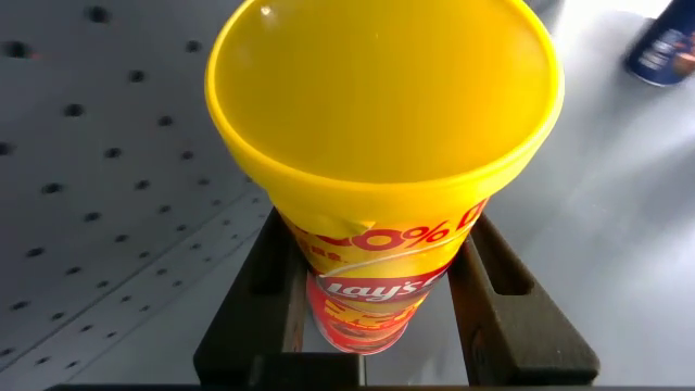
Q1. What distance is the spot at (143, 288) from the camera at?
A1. 23.1cm

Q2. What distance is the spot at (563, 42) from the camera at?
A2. 40.5cm

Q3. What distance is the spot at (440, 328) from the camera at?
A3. 23.6cm

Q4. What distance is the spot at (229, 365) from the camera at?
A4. 6.5cm

